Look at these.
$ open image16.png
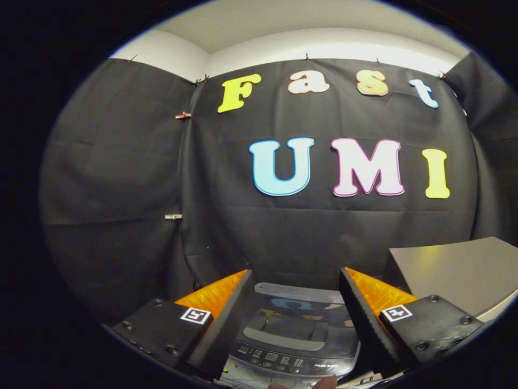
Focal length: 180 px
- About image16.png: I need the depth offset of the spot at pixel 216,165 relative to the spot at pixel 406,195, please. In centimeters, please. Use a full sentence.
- The spot at pixel 216,165 is more remote from the camera than the spot at pixel 406,195 by 36.5 cm.
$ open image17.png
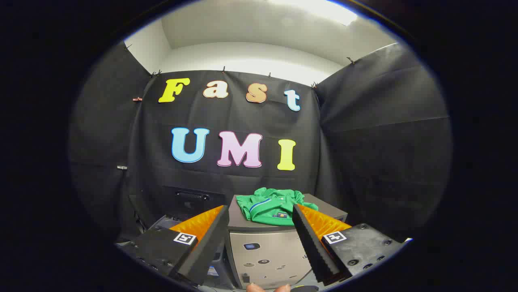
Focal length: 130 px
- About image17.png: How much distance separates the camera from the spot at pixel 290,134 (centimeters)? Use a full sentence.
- Seen from the camera, the spot at pixel 290,134 lies at a depth of 112.4 cm.
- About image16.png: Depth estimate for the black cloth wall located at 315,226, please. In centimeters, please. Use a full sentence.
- From the lens, the black cloth wall located at 315,226 is about 76.0 cm away.
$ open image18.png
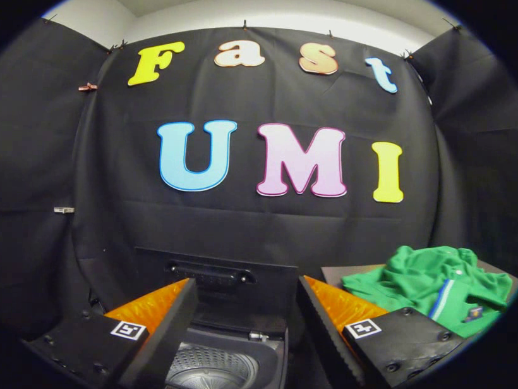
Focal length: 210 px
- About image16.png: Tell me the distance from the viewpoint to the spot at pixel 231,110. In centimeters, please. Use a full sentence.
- Relative to the camera, the spot at pixel 231,110 sits at a depth of 96.9 cm.
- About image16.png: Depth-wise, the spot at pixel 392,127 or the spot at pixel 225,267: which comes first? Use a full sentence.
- When the spot at pixel 392,127 and the spot at pixel 225,267 are compared by distance to the camera, the closer is the spot at pixel 392,127.
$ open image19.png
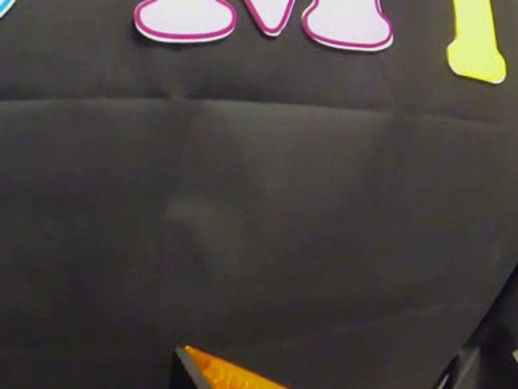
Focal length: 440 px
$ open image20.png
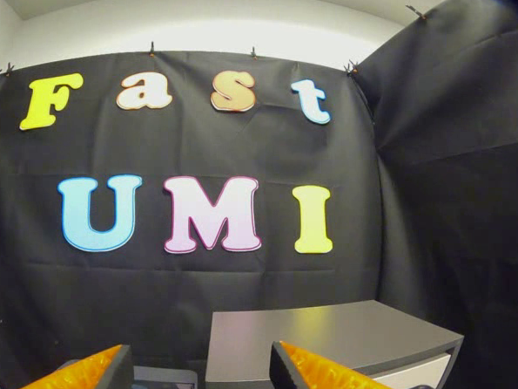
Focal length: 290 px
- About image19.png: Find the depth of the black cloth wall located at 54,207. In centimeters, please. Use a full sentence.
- The camera is separated from the black cloth wall located at 54,207 by 43.9 cm.
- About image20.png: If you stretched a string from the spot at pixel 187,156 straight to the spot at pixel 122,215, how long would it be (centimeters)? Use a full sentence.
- The 3D distance between the spot at pixel 187,156 and the spot at pixel 122,215 comes to 34.4 cm.
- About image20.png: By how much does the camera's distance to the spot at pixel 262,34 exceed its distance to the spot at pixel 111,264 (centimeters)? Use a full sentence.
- The difference in camera distance, the spot at pixel 262,34 minus the spot at pixel 111,264, is 47.0 cm.
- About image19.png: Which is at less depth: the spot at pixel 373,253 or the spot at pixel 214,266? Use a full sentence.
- Between the spot at pixel 373,253 and the spot at pixel 214,266, the lens is nearest to the spot at pixel 214,266.
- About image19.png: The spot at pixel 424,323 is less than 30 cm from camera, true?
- no
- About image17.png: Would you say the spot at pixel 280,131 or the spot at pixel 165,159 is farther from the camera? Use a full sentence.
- Between the spot at pixel 280,131 and the spot at pixel 165,159, the more distant from the lens is the spot at pixel 280,131.
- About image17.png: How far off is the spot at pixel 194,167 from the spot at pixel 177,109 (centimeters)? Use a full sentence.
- The distance from the spot at pixel 177,109 to the spot at pixel 194,167 is 60.7 cm.
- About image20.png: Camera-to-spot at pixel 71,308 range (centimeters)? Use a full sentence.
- The spot at pixel 71,308 appears at a camera distance of 76.6 cm.
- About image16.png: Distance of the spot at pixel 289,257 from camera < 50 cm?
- no
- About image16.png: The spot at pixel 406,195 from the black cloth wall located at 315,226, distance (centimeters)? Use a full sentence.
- The black cloth wall located at 315,226 lies at a distance from the spot at pixel 406,195 of about 47.2 cm.
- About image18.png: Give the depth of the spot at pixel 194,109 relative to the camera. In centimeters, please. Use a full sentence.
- The estimated depth of the spot at pixel 194,109 from the camera is 75.2 cm.
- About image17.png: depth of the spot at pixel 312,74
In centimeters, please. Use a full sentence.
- The picture puts the spot at pixel 312,74 at a depth of 131.9 cm.
